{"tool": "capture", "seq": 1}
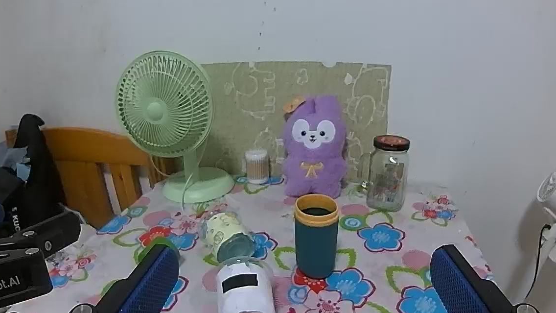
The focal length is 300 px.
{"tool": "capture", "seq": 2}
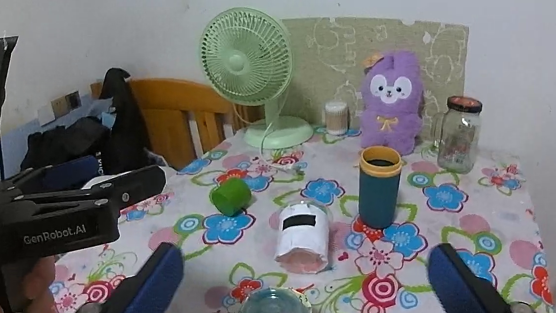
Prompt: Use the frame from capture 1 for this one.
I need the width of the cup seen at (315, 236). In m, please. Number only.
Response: 0.058

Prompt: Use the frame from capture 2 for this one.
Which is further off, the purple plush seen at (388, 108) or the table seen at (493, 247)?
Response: purple plush

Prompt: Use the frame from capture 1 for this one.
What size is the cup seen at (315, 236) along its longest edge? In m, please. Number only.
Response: 0.123

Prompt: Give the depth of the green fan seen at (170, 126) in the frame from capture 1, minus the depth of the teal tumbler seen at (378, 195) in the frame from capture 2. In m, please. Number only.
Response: 0.124

